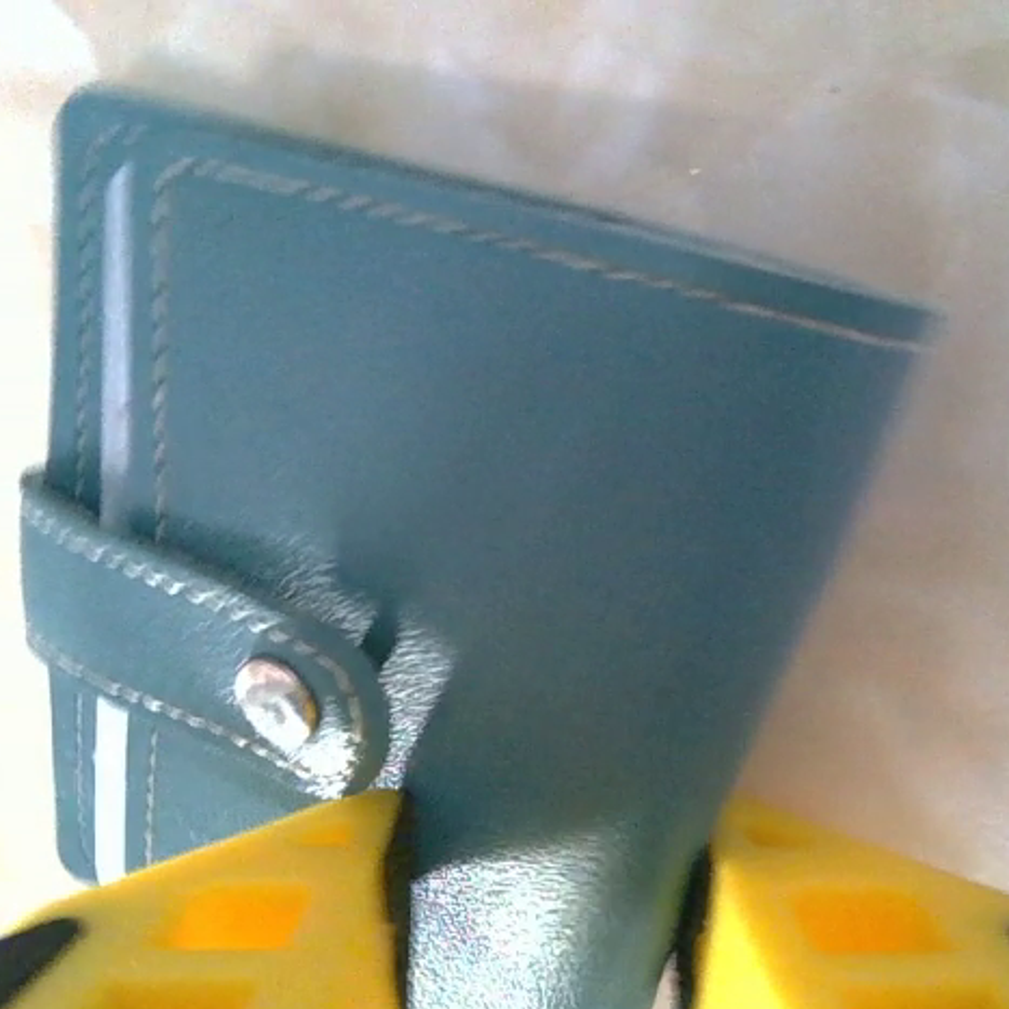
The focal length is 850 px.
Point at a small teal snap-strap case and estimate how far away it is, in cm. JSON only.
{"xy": [489, 498], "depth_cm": 7.6}
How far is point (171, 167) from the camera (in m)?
0.079
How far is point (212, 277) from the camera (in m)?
0.080
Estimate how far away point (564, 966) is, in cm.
8.8
